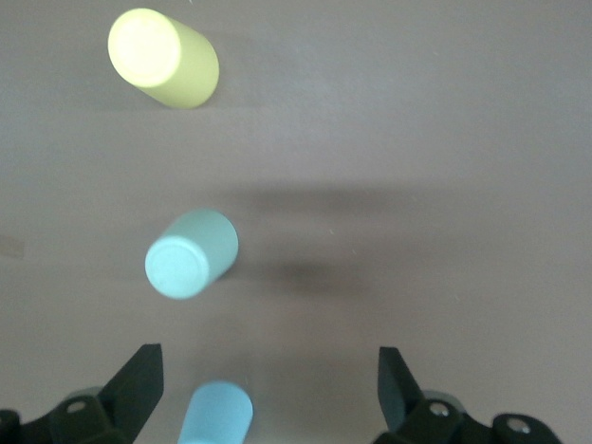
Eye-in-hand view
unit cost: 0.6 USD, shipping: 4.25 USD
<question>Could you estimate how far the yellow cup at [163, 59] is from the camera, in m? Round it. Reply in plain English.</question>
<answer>Roughly 0.28m.</answer>
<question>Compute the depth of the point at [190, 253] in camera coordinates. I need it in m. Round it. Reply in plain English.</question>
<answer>Roughly 0.30m.</answer>
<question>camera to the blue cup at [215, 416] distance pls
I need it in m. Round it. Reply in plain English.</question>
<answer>It's about 0.39m away.</answer>
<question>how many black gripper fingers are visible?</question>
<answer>Two fingers</answer>
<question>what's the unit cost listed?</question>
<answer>The unit cost is 0.6 USD.</answer>
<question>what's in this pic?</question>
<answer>A wrist-camera view of a plain grey surface with several pastel cup-like objects on it and two black gripper fingers at the bottom edge.</answer>
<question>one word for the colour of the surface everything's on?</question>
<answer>Grey</answer>
